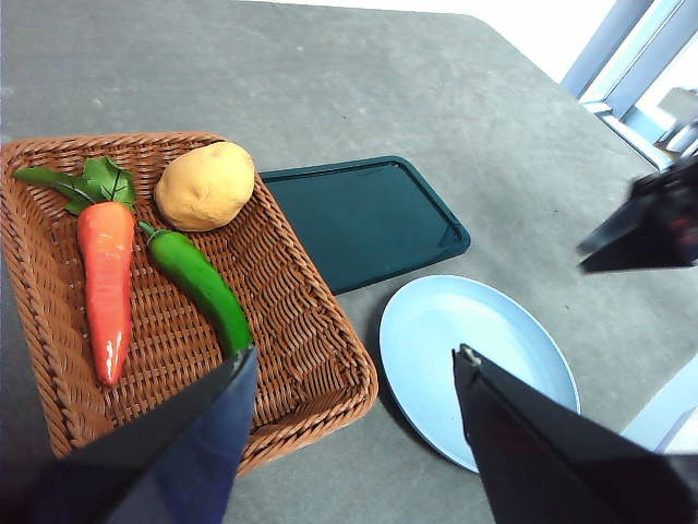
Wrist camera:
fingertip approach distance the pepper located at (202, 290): 248mm.
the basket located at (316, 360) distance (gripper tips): 265mm.
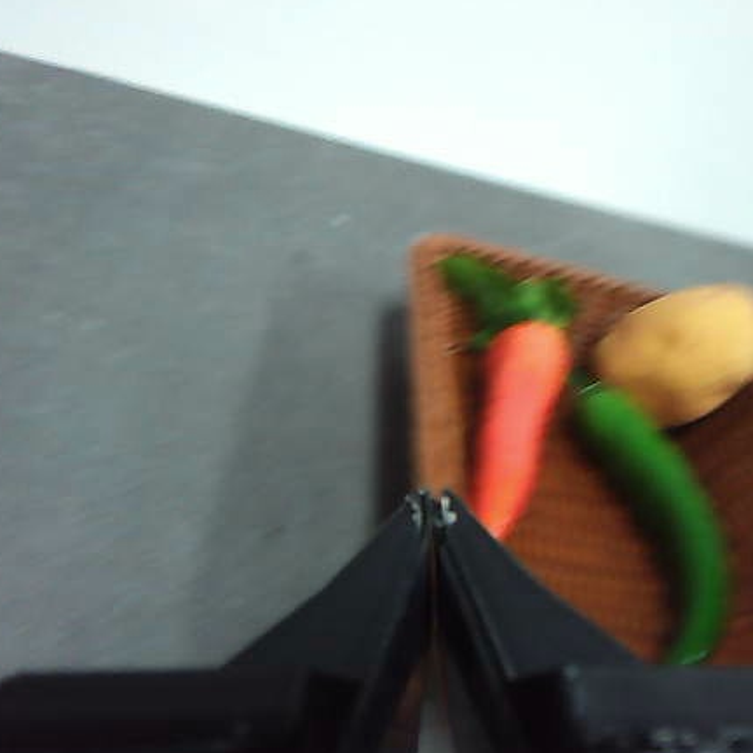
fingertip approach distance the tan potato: 265mm.
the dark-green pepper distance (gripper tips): 242mm.
